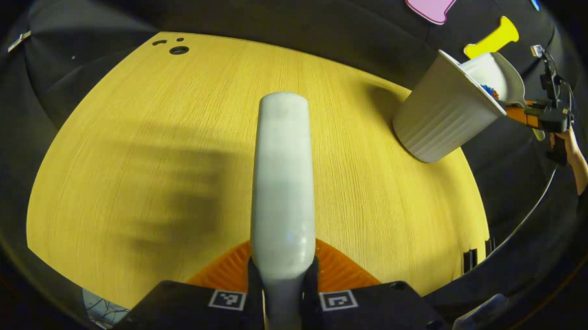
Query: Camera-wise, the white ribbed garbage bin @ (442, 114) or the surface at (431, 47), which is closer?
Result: the white ribbed garbage bin @ (442, 114)
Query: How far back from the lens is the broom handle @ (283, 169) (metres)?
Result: Approximately 0.122 m.
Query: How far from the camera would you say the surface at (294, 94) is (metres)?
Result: About 0.145 m.
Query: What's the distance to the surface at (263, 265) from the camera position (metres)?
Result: That's 0.103 m.
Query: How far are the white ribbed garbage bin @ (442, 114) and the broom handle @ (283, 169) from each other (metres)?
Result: ~0.389 m
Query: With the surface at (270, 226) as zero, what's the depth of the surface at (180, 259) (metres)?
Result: By about 0.097 m.
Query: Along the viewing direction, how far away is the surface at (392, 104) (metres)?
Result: That's 0.531 m.
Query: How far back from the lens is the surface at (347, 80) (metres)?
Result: 0.523 m from the camera.
